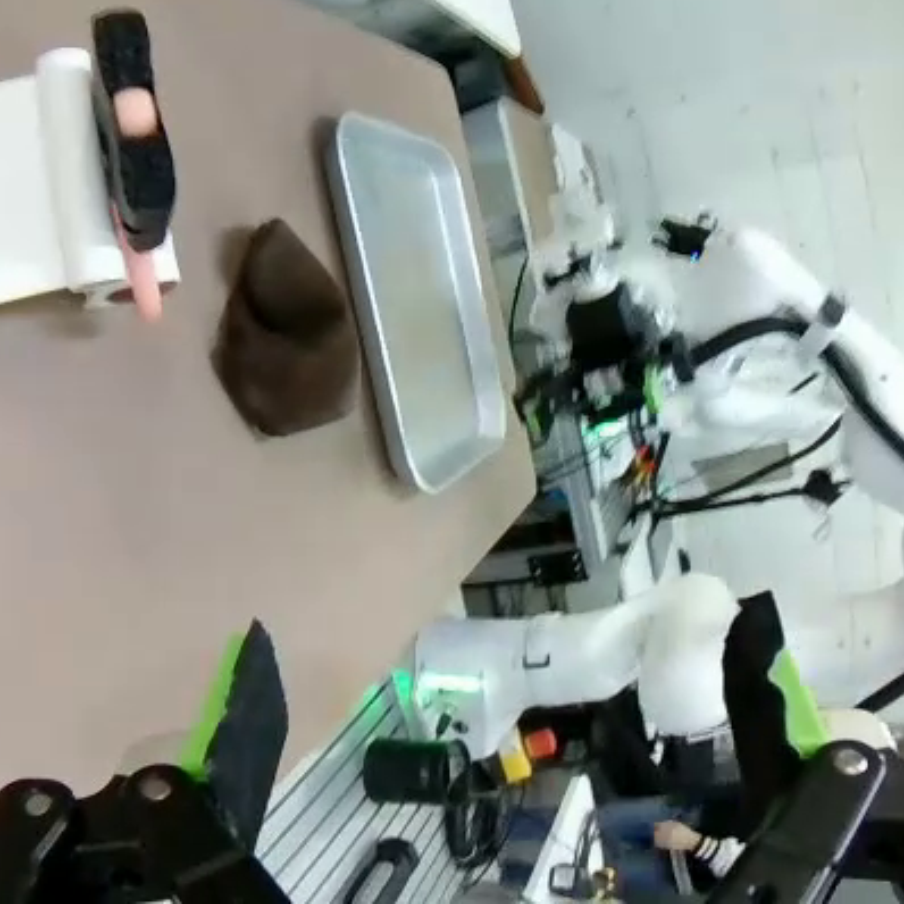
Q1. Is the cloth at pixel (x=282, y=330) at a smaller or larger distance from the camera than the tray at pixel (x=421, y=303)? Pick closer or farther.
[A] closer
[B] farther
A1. [A] closer

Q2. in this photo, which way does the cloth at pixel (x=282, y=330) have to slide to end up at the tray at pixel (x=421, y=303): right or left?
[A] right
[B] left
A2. [A] right

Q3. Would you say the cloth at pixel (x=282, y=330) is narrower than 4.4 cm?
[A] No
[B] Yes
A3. [A] No

